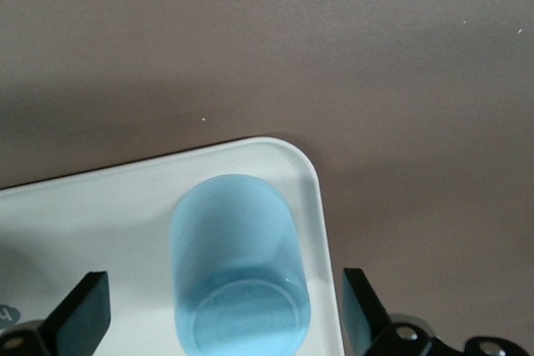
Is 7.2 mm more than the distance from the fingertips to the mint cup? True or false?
False
